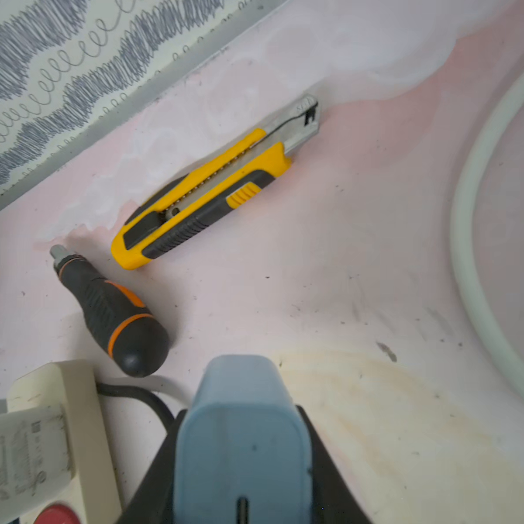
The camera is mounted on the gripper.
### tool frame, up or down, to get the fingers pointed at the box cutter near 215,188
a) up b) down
a

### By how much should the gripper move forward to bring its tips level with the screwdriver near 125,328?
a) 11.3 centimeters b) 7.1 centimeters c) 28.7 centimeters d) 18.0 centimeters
b

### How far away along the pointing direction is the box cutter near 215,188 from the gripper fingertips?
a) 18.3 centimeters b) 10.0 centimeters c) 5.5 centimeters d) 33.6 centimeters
b

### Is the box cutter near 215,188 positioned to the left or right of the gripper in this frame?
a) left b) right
a

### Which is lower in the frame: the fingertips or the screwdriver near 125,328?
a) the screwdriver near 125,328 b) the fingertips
b

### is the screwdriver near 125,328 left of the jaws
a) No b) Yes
b

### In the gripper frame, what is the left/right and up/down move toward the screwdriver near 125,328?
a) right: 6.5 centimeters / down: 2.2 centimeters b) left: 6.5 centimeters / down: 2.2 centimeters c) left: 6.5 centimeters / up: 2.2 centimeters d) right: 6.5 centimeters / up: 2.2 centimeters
b

